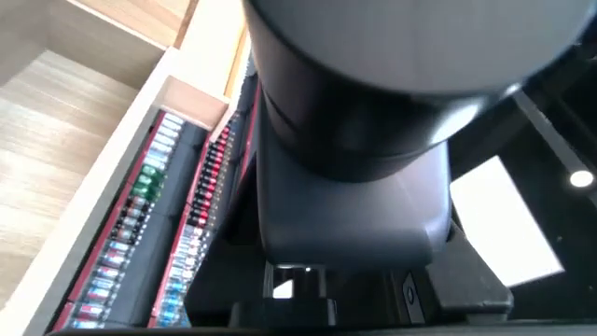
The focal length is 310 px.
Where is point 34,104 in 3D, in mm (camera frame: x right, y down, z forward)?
(-506, -116, 577)

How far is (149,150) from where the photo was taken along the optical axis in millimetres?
2210

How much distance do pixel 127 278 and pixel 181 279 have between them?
30.6cm

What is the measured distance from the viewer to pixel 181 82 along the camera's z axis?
73.3cm

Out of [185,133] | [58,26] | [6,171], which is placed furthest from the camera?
[185,133]

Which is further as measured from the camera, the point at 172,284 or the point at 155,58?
the point at 172,284

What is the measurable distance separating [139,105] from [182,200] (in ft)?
6.058

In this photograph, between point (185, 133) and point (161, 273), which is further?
point (185, 133)

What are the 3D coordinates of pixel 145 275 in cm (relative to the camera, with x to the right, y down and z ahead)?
(-91.0, 66.0, 178.7)

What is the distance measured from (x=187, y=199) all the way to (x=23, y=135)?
66.76 inches

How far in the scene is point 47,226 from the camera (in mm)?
495

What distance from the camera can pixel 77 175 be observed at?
0.561 meters

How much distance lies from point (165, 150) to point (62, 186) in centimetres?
185.5

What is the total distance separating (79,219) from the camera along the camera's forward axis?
1.018 ft

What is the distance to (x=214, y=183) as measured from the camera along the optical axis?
7.786 feet

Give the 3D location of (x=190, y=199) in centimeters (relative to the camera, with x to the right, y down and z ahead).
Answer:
(-77.3, 24.8, 218.1)

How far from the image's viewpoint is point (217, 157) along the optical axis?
2.539 meters

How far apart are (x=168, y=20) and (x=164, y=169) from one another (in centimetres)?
173.2

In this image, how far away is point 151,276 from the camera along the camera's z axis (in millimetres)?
1805

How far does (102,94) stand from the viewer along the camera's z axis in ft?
2.253

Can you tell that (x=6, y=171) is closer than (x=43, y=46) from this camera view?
Yes

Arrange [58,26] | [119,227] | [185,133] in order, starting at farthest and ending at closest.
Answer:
[185,133] → [119,227] → [58,26]

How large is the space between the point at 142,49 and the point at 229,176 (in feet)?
6.121
